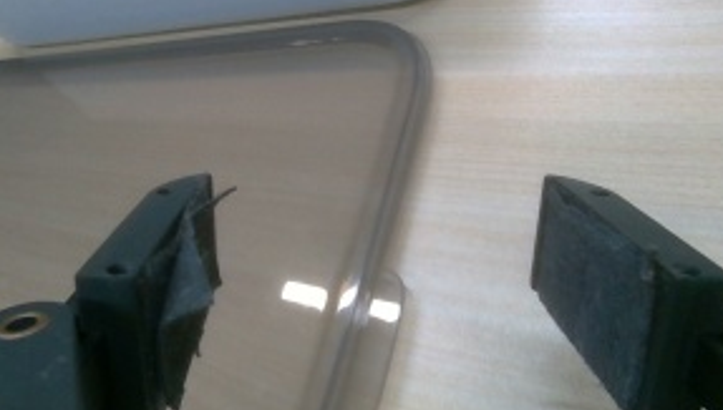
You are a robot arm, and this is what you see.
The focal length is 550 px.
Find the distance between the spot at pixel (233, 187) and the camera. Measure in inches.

7.7

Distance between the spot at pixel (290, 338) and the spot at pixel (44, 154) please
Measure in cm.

17.0

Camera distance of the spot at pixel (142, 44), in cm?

26.7

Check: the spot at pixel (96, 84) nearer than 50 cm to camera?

yes

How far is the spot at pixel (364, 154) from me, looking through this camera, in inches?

7.2

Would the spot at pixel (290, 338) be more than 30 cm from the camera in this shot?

no

